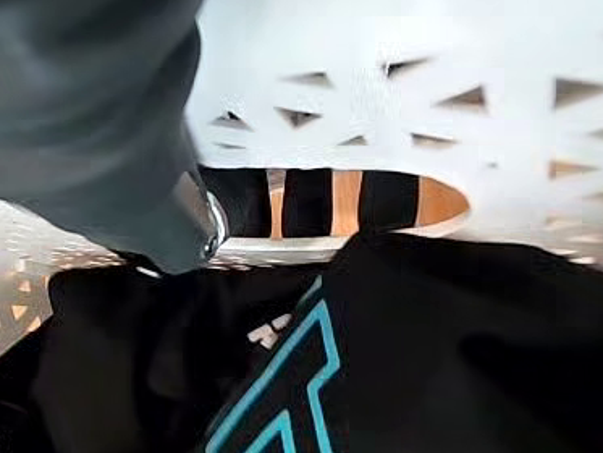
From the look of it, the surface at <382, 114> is 72 mm from the camera.
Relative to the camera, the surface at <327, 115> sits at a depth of 76 mm.
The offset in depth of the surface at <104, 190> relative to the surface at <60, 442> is -116 mm.
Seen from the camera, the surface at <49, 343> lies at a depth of 192 mm.
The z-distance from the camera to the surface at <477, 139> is 75 mm.
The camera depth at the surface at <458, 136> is 75 mm.
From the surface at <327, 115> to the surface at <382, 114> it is 8 mm.
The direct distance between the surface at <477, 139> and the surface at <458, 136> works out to 3 mm.
